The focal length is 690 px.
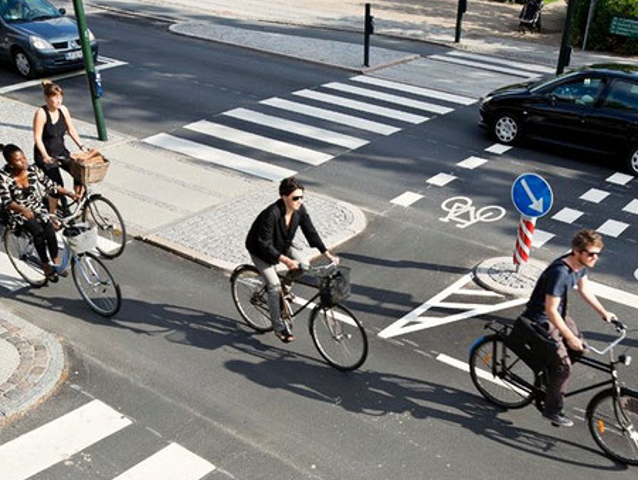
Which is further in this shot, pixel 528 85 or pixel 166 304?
pixel 528 85

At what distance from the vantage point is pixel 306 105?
15.5 m

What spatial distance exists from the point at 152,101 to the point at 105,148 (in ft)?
10.0

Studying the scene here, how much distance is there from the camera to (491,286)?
858 cm

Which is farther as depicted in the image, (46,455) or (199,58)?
(199,58)

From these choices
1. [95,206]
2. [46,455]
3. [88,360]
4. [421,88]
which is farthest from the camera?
[421,88]

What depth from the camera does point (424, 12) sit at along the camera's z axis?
26773 mm

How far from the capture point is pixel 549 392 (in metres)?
6.02

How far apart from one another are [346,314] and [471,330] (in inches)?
65.7

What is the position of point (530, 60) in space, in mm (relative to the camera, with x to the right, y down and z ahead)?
(6245, -5283, 20183)

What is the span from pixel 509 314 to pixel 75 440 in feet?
16.0

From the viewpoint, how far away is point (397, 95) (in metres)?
16.4

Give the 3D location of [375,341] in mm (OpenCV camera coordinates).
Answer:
(615, 1110, 7561)

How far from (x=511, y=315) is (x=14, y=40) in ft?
46.2

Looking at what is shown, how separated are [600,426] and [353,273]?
378cm

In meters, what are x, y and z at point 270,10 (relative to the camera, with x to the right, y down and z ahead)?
(-1.82, -8.61, 26.39)

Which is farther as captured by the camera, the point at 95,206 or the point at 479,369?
the point at 95,206

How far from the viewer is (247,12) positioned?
25933 mm

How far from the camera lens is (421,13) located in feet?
86.8

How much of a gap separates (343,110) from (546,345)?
10.3m

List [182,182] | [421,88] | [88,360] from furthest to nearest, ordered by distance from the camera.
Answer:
[421,88] → [182,182] → [88,360]

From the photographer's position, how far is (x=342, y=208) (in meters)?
10.6

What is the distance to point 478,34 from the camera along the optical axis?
23.4m
